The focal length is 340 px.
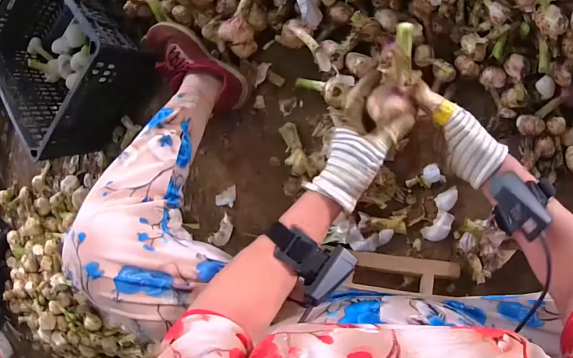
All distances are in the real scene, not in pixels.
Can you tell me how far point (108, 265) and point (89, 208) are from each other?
7.9 cm

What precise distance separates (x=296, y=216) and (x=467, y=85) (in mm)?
420

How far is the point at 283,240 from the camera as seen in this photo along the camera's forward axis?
33.5 cm

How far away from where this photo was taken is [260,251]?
0.33m

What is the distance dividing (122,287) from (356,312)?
25.5cm

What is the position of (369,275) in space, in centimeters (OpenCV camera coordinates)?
(15.5, 18.8, 62.4)

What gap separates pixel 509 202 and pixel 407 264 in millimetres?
362

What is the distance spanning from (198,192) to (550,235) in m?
0.62

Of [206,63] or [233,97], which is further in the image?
[233,97]

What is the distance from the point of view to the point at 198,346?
0.837 feet

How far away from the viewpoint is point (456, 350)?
0.20 meters

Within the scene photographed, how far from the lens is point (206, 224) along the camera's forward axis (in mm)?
698

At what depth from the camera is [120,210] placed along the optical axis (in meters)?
0.37

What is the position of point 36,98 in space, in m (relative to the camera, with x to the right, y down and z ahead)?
(-0.612, -0.174, 0.646)

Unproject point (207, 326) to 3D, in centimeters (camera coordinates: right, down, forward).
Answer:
(-7.2, 13.1, 27.7)

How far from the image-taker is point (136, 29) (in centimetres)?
67.5

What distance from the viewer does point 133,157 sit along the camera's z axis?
17.45 inches

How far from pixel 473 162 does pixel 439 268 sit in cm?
32.9

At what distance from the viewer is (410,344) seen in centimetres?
22.0
